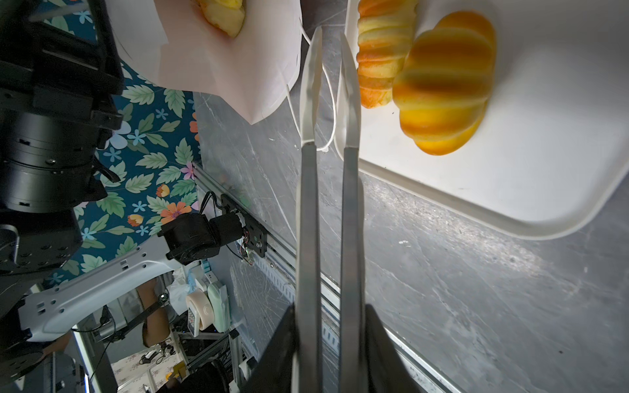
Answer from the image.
**Question:** Would cropping away the left half of the photo leave the croissant at pixel <444, 82> in it?
**Answer:** yes

**Question:** If a curtain were drawn across the photo starting from the right edge, would the croissant at pixel <444, 82> be hidden before the centre is?
**Answer:** yes

